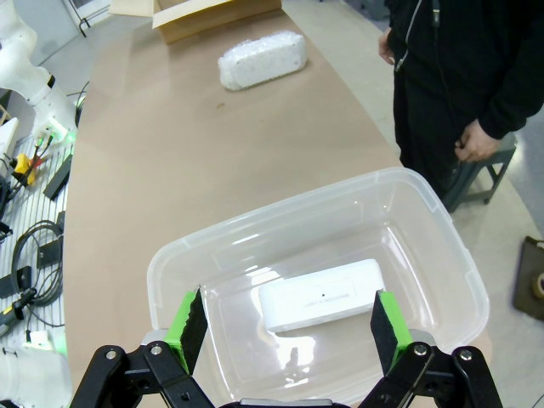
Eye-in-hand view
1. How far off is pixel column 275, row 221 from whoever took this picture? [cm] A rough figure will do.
34 cm
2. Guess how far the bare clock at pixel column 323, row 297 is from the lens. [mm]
304 mm
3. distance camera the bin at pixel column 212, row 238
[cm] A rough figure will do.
33 cm
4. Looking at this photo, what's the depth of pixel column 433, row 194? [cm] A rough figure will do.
31 cm
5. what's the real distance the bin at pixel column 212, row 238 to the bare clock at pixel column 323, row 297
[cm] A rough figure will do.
13 cm
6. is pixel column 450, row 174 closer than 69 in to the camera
yep
